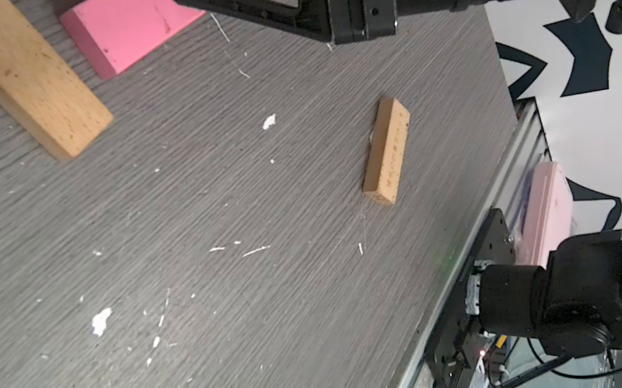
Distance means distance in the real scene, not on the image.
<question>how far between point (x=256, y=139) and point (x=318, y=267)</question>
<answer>I'd say 90 millimeters.</answer>
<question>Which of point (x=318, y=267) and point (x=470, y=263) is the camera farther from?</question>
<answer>Point (x=470, y=263) is the more distant one.</answer>
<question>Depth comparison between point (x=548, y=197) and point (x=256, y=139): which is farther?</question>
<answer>Farther: point (x=548, y=197)</answer>
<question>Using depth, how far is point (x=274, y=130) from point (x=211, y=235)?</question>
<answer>About 75 millimeters, straight-line.</answer>
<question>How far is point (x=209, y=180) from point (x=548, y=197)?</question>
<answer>Just about 464 millimeters.</answer>
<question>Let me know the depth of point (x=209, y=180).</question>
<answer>It's 259 millimeters away.</answer>
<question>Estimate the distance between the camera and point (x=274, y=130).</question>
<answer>I'd say 295 millimeters.</answer>
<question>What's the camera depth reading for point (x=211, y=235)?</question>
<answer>Estimated at 257 millimeters.</answer>
